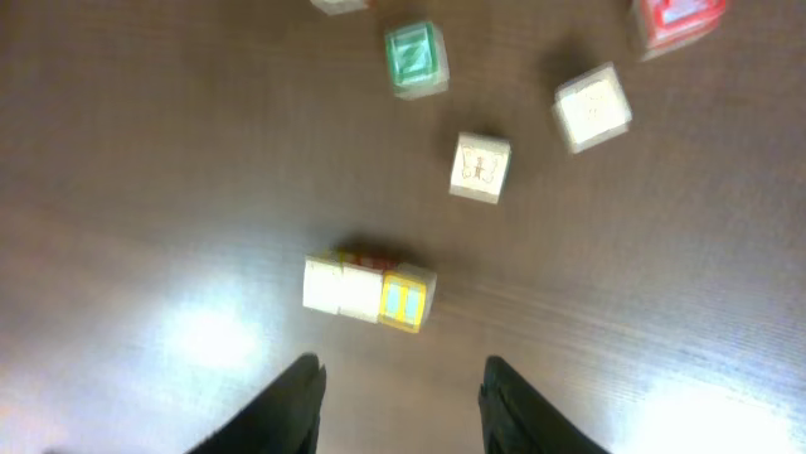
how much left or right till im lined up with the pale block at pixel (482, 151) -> 0.049 m to the right
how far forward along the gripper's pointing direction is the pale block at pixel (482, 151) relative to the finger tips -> 0.171 m
